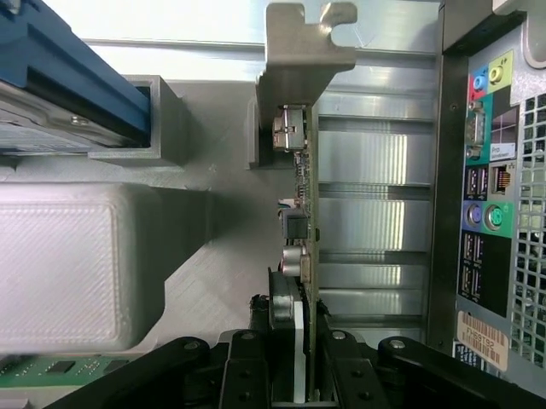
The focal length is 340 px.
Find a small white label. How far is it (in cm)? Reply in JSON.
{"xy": [504, 152], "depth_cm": 15.6}
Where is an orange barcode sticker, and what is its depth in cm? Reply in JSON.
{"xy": [482, 339], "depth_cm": 16.7}
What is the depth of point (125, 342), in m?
0.055
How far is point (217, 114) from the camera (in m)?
0.192
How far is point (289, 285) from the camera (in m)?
0.128
